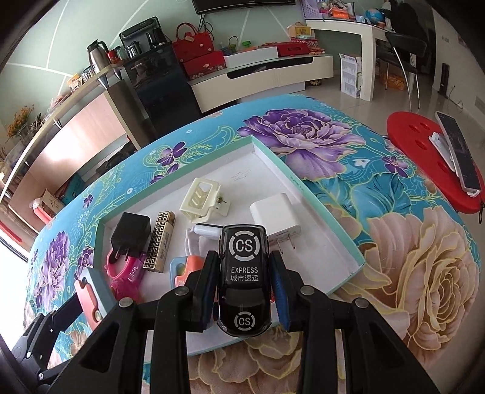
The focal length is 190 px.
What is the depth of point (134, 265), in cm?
19.9
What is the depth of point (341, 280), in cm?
14.7
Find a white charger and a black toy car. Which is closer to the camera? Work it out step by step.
White charger: pixel (276, 217), depth ≈ 17.4 cm
Black toy car: pixel (244, 282), depth ≈ 9.4 cm
Depths: 9.4 < 17.4
Closer to the camera: black toy car
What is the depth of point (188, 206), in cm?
20.7
